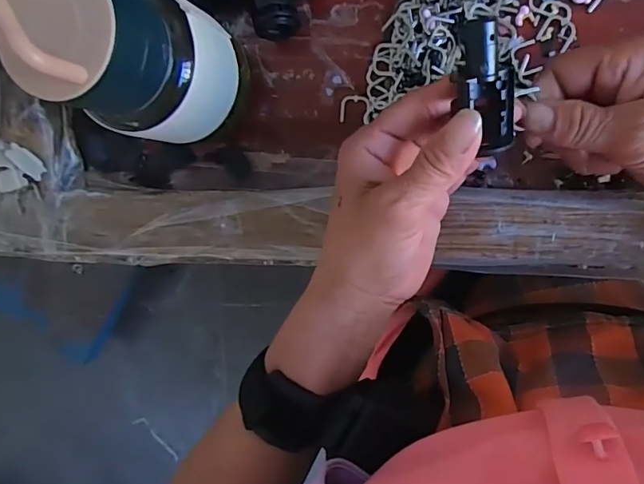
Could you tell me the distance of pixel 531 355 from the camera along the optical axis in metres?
0.27

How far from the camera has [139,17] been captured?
21.8 cm

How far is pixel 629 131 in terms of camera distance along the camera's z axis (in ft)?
0.57

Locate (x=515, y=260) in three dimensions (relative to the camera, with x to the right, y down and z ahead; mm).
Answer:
(112, 11, 255)

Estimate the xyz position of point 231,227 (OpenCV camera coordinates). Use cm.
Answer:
(-5.4, -0.9, 30.0)

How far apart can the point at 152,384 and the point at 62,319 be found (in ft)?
0.94

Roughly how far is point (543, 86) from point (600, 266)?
0.11 meters

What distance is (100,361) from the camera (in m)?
1.19

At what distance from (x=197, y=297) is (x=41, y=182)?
1012 millimetres

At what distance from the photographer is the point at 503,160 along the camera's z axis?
26.6 cm

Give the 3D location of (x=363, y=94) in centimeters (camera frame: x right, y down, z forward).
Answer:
(2.7, -9.1, 28.7)

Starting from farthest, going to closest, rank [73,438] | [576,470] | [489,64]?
1. [73,438]
2. [489,64]
3. [576,470]

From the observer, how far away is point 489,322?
313mm

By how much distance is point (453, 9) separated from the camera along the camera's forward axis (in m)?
0.26

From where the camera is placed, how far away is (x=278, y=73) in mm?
302

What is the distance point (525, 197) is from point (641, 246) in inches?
2.70

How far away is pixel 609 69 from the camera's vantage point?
0.18m

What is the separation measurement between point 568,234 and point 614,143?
0.252 ft

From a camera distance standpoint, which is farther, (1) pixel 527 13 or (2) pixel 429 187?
(1) pixel 527 13

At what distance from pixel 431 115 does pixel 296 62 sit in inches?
5.00

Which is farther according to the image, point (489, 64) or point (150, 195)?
point (150, 195)

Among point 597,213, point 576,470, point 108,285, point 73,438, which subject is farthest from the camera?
point 73,438

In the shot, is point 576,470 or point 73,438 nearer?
point 576,470
